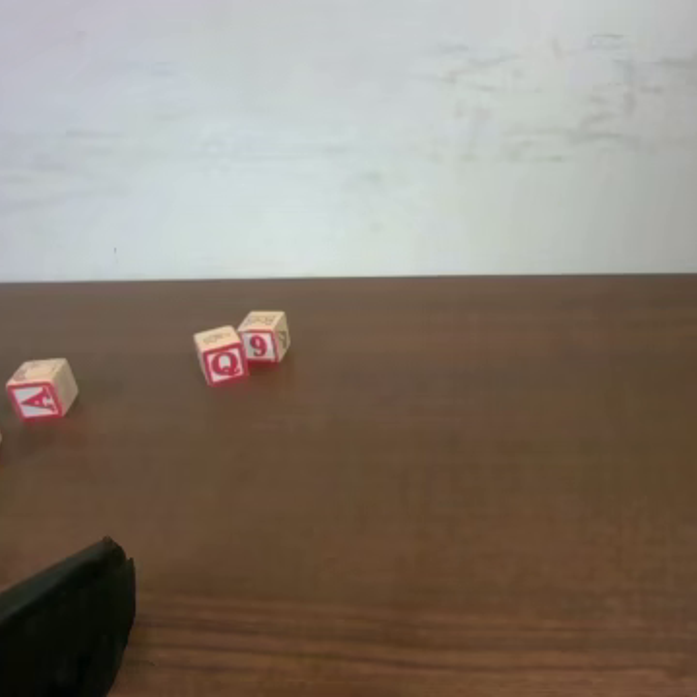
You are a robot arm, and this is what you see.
fingertip plane to the plain-topped block near (43, 390) - 29.7 centimetres
end effector lateral offset to the plain-topped block near (43, 390) - Left: 26.4 centimetres
